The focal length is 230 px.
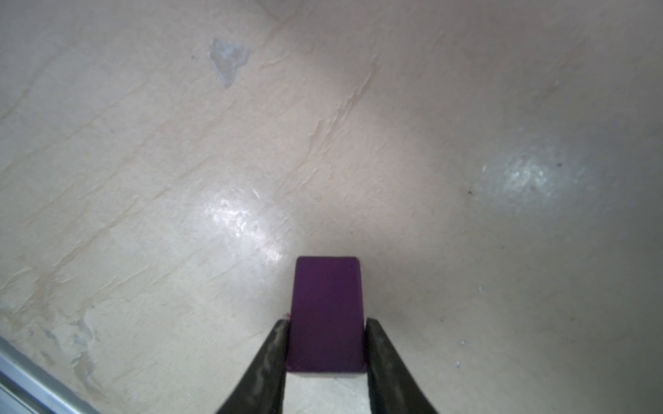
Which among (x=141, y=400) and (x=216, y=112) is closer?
(x=216, y=112)

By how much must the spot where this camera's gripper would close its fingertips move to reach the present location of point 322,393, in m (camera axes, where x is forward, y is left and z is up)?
(0.023, 0.002, -0.039)

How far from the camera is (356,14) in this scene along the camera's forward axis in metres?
0.09

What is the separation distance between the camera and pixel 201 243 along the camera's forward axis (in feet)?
0.36

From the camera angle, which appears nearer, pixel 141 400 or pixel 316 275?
pixel 316 275

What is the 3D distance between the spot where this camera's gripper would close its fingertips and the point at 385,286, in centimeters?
3.5

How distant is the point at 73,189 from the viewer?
10.9 centimetres

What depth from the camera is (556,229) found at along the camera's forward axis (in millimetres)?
103

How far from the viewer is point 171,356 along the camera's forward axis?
118 millimetres

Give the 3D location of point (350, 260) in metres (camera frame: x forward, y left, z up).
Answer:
(0.104, -0.010, -0.024)

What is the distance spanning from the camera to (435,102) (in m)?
0.10

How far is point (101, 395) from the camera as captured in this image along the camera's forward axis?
0.403 feet

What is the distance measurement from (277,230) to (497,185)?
9.8cm

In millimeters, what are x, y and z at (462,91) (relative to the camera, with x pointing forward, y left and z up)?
(97, -56, 43)

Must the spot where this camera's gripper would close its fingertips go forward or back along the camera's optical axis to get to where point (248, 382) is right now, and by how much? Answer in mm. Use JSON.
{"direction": "back", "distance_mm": 30}

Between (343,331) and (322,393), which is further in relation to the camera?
(322,393)

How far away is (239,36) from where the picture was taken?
0.10m

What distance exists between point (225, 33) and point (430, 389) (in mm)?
179

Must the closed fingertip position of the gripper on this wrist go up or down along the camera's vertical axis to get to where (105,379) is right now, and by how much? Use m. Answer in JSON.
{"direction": "down", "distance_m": 0.035}

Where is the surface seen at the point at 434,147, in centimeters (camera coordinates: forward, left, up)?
(10.0, -4.6, 2.3)

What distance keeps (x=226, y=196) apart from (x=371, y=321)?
0.262 ft

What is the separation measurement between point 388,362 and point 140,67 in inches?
5.65

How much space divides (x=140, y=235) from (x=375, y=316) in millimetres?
117

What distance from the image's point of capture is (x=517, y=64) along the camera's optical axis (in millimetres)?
94
